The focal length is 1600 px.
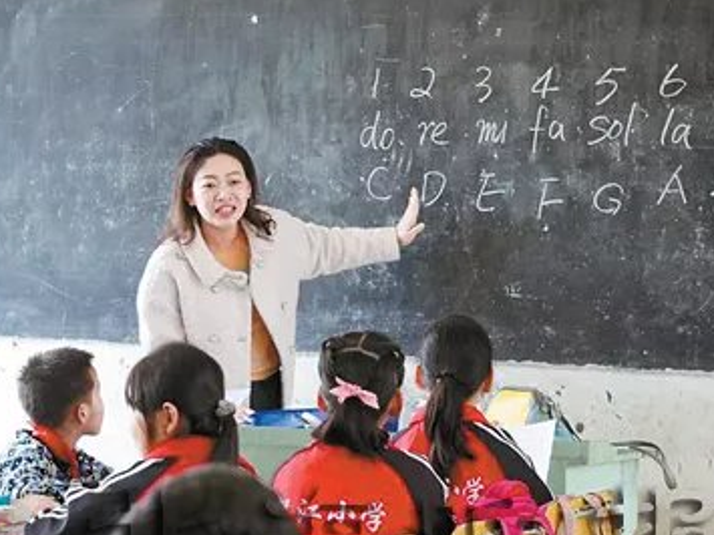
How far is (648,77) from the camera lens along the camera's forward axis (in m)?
4.57

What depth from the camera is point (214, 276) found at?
432 cm

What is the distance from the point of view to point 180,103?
16.7ft

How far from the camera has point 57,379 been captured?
3.31 metres

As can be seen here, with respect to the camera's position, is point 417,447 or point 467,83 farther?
point 467,83

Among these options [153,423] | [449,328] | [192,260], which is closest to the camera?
[153,423]

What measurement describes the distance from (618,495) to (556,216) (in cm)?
114

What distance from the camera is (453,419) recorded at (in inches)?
124

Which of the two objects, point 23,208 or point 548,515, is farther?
point 23,208

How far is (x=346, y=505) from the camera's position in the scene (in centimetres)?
278

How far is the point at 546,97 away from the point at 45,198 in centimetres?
168

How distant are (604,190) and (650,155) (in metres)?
0.16

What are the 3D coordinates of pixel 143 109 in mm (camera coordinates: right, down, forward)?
(-679, -502, 5120)

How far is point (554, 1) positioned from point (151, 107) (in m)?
1.33

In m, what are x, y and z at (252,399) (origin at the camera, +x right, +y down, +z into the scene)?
(-0.29, 0.37, 4.43)

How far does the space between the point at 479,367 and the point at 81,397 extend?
0.83m

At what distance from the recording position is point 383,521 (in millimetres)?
2782

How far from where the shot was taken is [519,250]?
4692 millimetres

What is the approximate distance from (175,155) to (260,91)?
0.35m

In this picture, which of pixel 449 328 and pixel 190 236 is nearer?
pixel 449 328

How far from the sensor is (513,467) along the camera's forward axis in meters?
3.14

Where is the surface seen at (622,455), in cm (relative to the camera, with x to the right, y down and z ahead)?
(69, 49, 415)

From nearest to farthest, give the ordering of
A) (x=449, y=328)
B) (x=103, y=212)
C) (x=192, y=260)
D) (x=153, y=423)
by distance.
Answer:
(x=153, y=423) → (x=449, y=328) → (x=192, y=260) → (x=103, y=212)
